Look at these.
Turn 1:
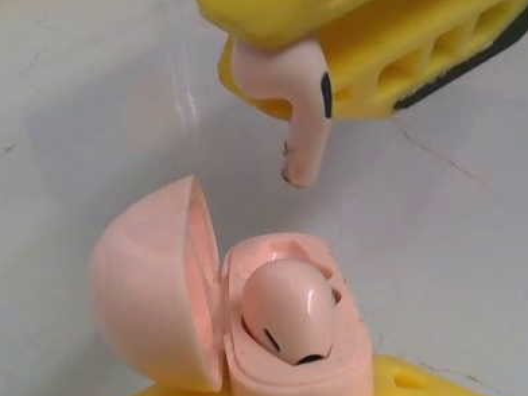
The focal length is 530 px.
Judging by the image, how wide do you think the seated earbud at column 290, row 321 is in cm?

roughly 1.3 centimeters

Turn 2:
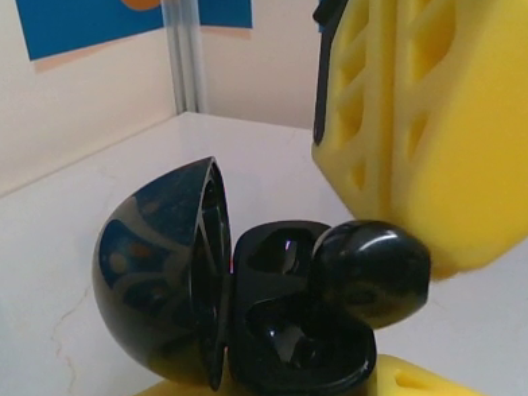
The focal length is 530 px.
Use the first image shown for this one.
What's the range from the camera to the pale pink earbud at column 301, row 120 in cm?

roughly 8.2 centimeters

